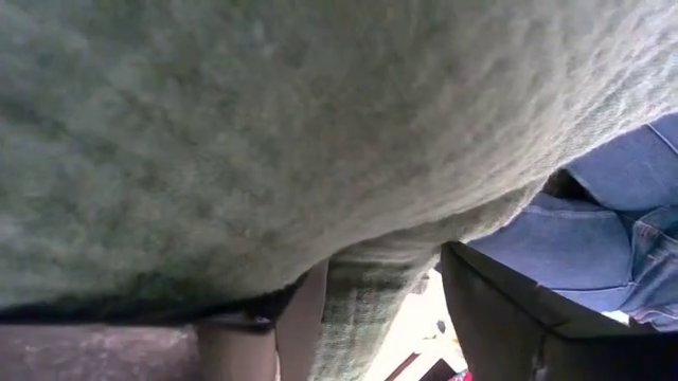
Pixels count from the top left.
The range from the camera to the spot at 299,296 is 2.8 inches.
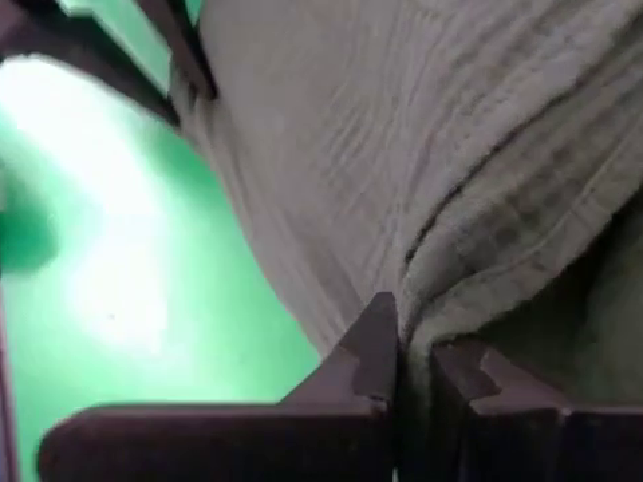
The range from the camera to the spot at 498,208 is 3.4 inches.
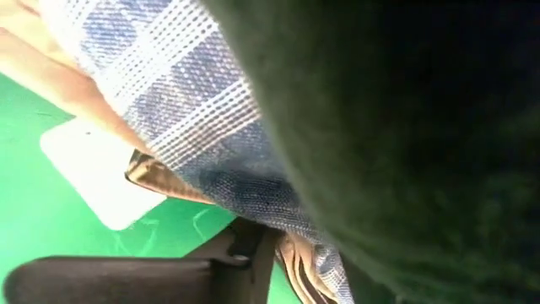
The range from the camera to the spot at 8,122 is 4.6 inches.
